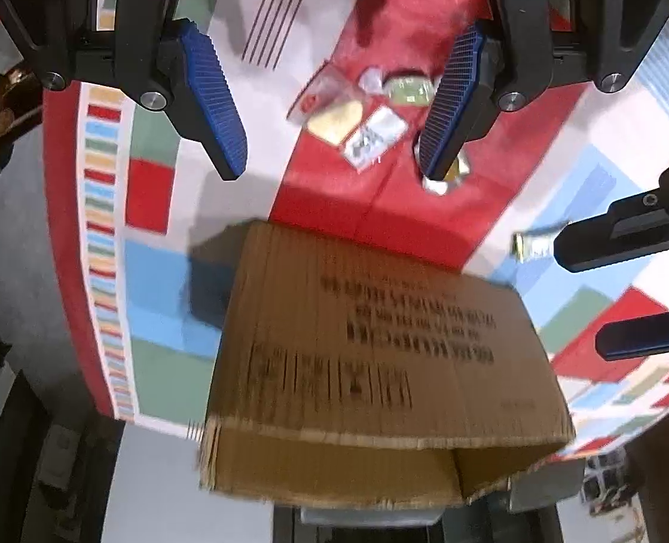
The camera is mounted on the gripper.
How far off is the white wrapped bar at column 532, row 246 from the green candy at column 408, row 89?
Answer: 161 mm.
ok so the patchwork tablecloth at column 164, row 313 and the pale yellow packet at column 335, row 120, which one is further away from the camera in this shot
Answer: The patchwork tablecloth.
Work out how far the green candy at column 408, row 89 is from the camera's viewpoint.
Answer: 183 mm.
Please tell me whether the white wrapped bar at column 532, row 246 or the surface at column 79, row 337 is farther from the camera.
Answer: The surface at column 79, row 337.
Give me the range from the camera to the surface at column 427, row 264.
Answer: 276 mm.
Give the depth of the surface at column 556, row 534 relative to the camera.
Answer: 1339 mm.
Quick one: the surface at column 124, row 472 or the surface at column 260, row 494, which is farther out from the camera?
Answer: The surface at column 124, row 472.
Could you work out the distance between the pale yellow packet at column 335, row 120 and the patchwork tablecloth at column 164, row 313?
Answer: 234 mm.
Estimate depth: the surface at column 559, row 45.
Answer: 59 mm.
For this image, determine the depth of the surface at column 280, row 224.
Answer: 254 mm.
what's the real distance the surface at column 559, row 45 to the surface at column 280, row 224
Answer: 215 mm.
